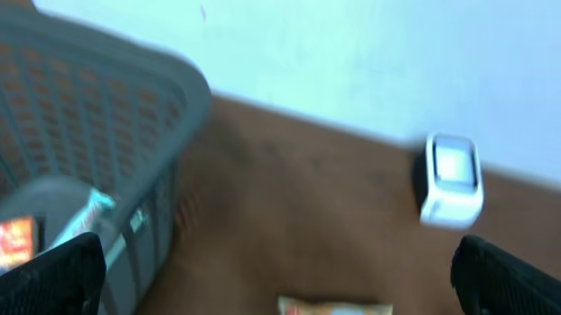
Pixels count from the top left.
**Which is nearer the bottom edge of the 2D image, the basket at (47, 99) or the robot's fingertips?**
the robot's fingertips

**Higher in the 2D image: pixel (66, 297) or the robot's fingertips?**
the robot's fingertips

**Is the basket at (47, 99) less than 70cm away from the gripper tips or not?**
yes

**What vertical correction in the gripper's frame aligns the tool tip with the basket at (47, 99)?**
down by 8.1cm

